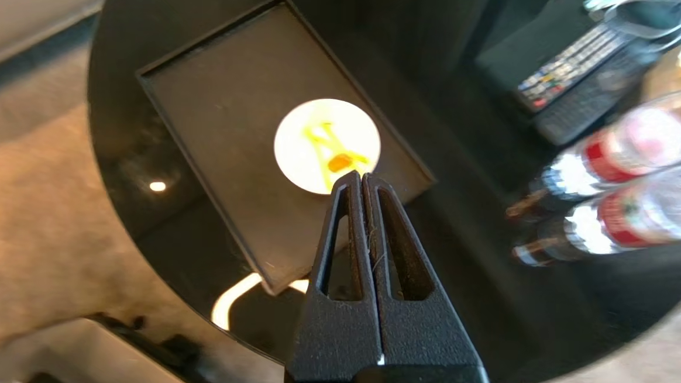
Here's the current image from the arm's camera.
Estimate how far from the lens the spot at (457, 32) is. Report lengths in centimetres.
54.0
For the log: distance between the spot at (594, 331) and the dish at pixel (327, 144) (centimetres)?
37.3
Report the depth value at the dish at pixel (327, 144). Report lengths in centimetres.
47.6
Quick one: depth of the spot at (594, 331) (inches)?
16.5
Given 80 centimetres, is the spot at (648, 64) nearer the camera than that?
Yep.
